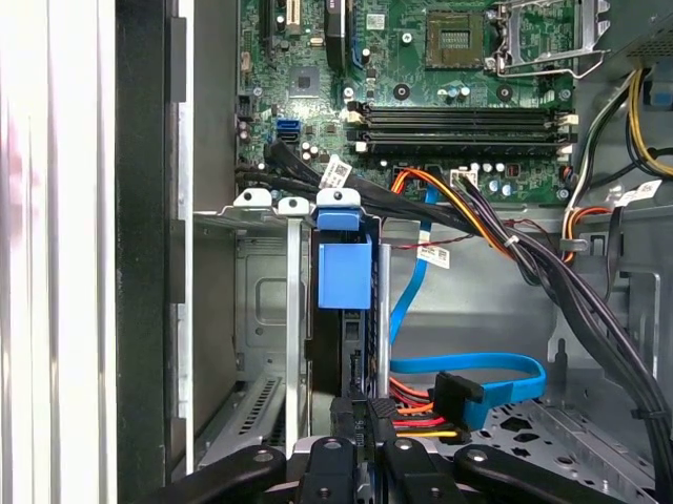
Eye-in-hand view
> Looking at this photo, what's the depth of the disk located at (345, 275) in centimeters? Just the number.
16.8
> I need the depth offset of pixel (512, 189) relative to pixel (347, 319), please. Use centimeters. Just the number.
12.9
> What is the Euclidean distance between the disk located at (345, 275) and the metal drive cage located at (294, 315) in centimeters? Just the number.
2.7
> dist pixel (474, 51) to pixel (347, 319) in centimeters? Just the number.
23.9
> Tell me how far into the scene the metal drive cage located at (294, 315) sits, measured from the camera. Use centimeters. Just the number.
17.2
> camera to pixel (426, 200) distance pls
Use centimeters. Just the number.
27.3
> Camera distance of pixel (474, 51) in centimeters? Just the number.
30.3
> Could you estimate how far pixel (96, 395) is from the camera in centimeters? Just the number.
33.9
